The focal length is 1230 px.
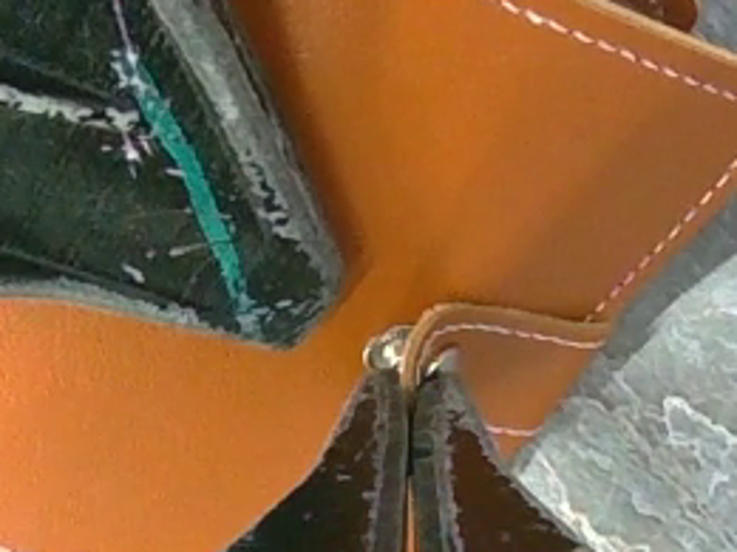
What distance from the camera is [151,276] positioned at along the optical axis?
126 millimetres

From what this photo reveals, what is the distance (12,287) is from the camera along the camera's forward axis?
0.120 meters

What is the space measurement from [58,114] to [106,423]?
0.054m

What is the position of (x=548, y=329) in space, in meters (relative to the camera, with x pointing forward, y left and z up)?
(0.149, -0.022, -0.007)

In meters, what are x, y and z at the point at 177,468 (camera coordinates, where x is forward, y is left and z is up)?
(0.155, 0.024, -0.024)

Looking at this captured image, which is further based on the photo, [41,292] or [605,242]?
[605,242]

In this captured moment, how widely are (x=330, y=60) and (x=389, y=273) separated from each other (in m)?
0.030

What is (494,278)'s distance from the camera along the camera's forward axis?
14.2 cm

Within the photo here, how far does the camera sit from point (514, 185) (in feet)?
0.437

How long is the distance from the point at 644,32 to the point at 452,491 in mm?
51

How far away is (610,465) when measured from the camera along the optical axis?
16.7 cm

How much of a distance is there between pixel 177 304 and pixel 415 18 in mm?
39

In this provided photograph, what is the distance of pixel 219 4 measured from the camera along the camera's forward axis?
0.106m

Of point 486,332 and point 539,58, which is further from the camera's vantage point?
point 486,332

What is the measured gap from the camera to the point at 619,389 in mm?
166

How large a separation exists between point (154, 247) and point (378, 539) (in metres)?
0.044

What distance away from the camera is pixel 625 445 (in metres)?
0.166

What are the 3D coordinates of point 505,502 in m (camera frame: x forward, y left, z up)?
(0.101, -0.011, -0.019)

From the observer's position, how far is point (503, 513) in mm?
99
